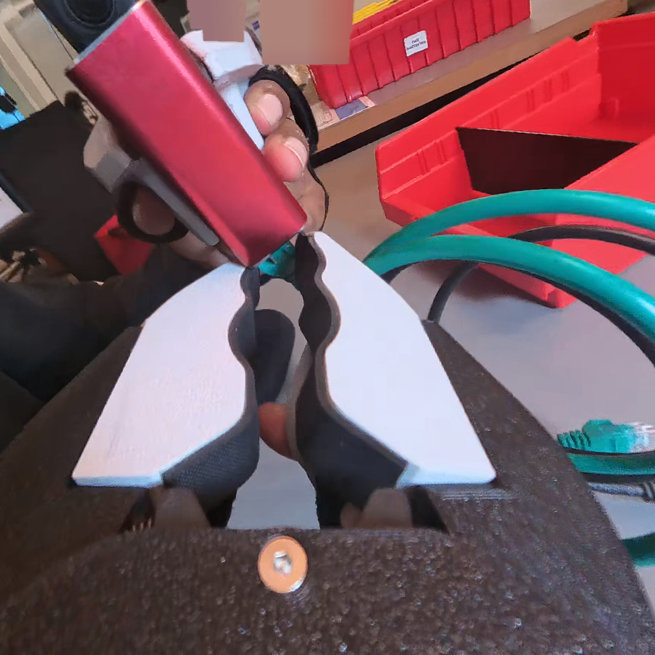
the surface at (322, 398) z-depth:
78 mm
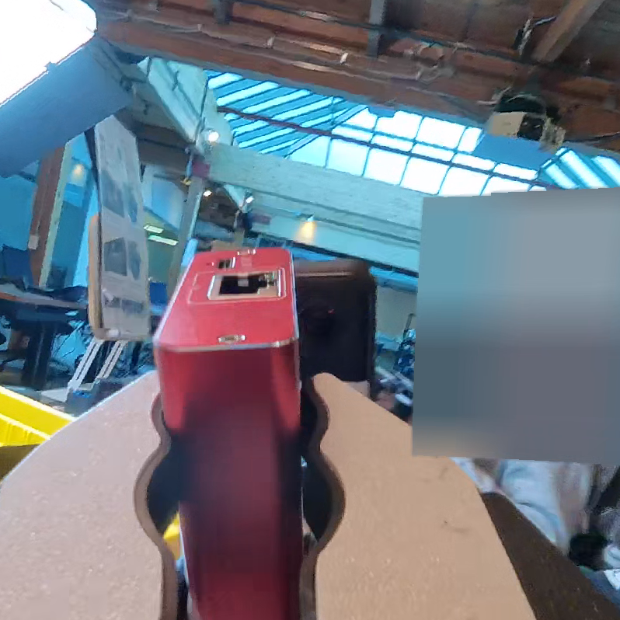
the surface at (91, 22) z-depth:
660 mm
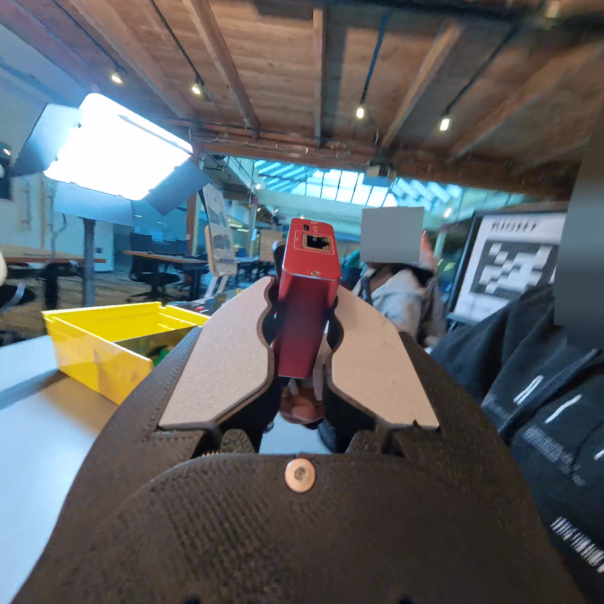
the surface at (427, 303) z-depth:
980 mm
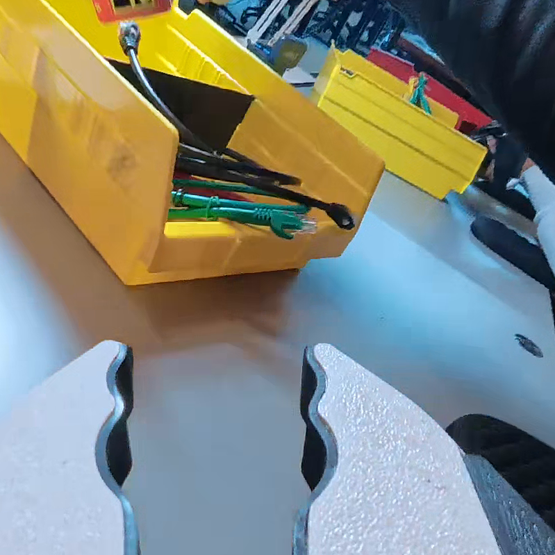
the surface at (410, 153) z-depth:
952 mm
